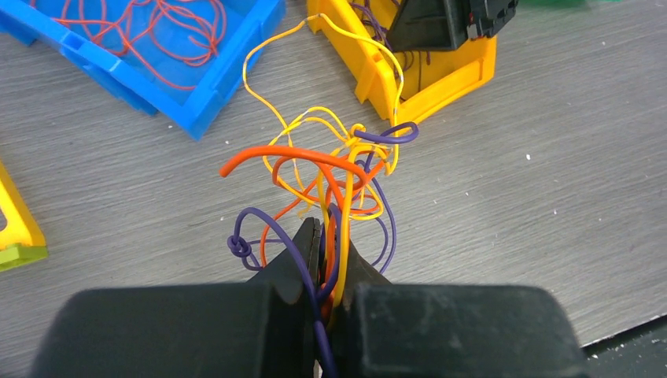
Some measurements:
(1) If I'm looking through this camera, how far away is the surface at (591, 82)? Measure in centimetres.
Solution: 37.6
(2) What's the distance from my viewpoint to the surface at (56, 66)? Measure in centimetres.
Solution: 32.3
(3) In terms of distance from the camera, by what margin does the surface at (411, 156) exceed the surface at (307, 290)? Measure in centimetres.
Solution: 26.4
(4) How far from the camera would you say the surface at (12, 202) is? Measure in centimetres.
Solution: 28.4
